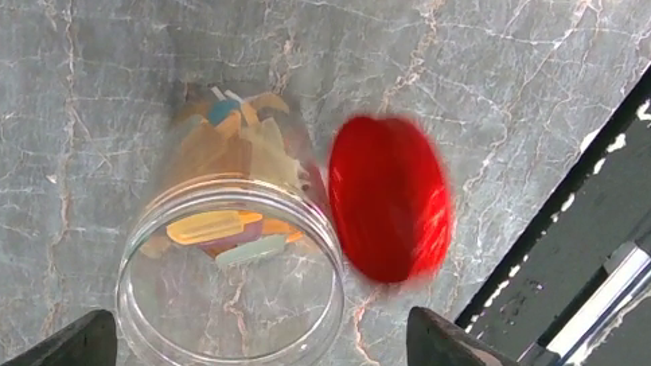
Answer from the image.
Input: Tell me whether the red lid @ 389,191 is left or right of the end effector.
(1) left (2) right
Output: (2) right
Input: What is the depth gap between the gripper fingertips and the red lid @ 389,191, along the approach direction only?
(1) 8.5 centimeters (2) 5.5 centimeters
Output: (2) 5.5 centimeters
